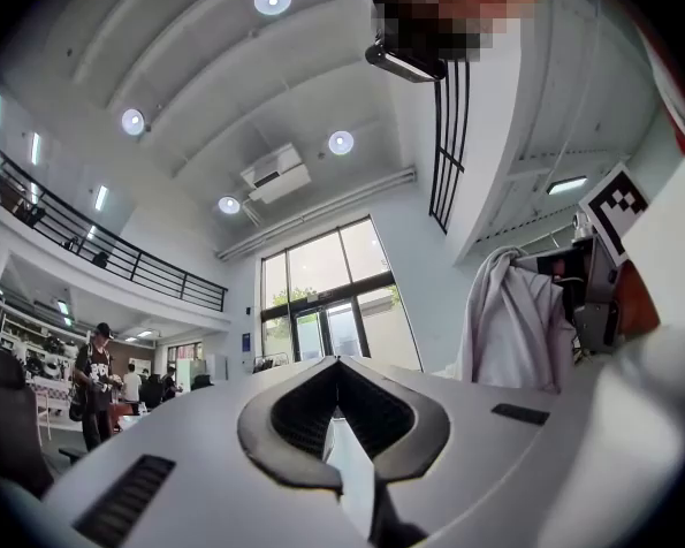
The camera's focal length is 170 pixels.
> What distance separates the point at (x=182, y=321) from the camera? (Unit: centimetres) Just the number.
318.8
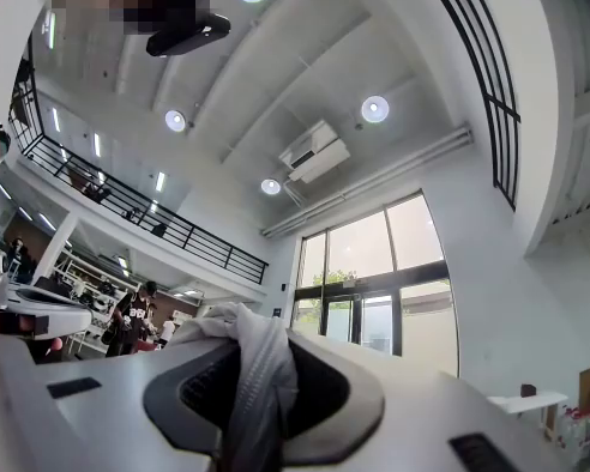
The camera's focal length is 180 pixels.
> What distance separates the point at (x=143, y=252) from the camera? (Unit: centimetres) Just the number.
341.4
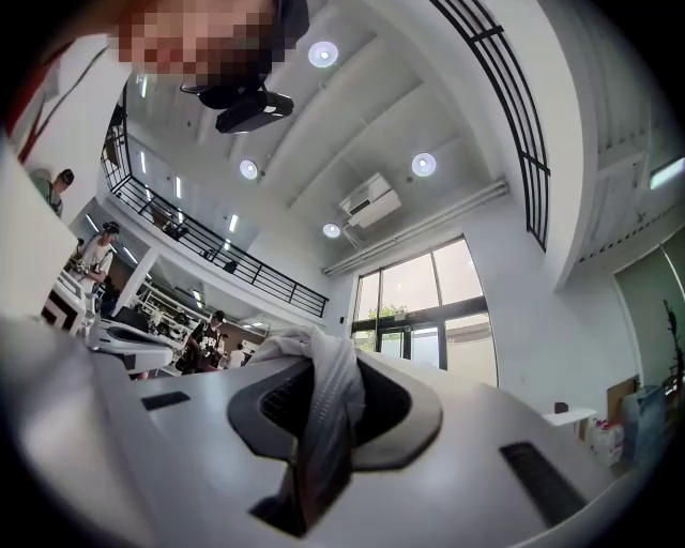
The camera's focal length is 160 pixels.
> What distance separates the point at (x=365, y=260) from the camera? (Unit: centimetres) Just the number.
550.7
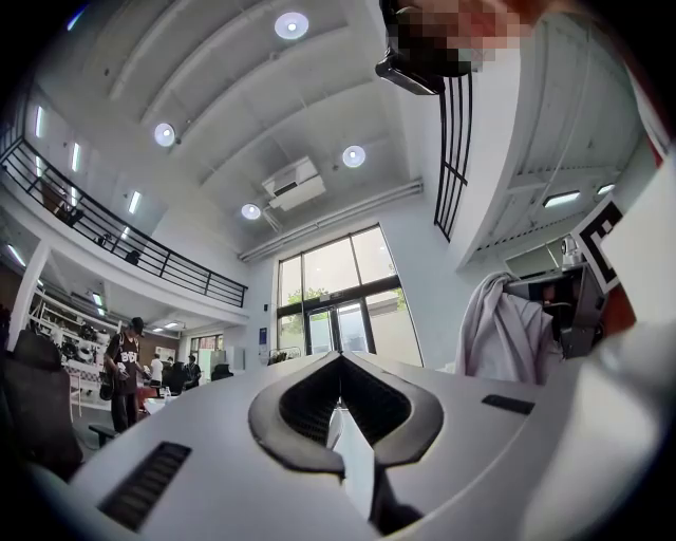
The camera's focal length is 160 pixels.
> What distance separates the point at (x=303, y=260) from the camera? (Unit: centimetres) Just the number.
510.3
